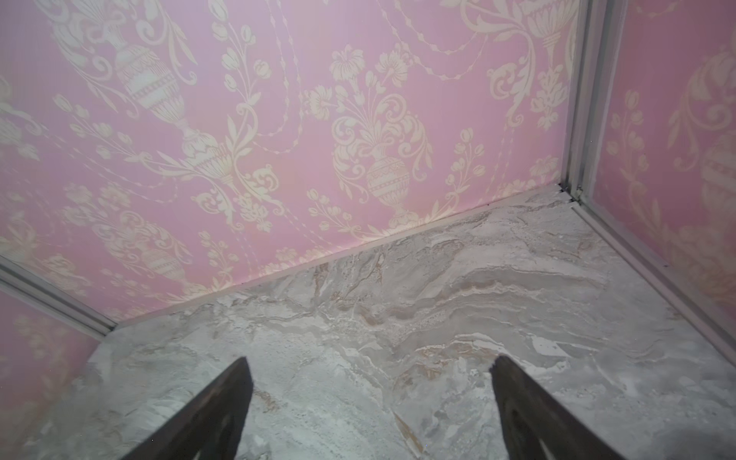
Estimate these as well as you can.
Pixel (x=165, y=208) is 8.5 inches above the work surface.
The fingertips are 10.3 inches off the work surface.
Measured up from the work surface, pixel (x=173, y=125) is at 12.9 inches.
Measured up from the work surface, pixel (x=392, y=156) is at 5.9 inches.
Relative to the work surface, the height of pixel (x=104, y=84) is 16.0 inches.
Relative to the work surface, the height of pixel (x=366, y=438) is 0.0 inches.
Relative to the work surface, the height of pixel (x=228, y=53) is 14.7 inches.
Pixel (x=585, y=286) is 0.0 inches above the work surface.
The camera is 13.9 inches above the work surface.
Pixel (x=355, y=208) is 3.1 inches above the work surface.
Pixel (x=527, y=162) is 1.9 inches above the work surface.
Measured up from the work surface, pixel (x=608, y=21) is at 8.9 inches.
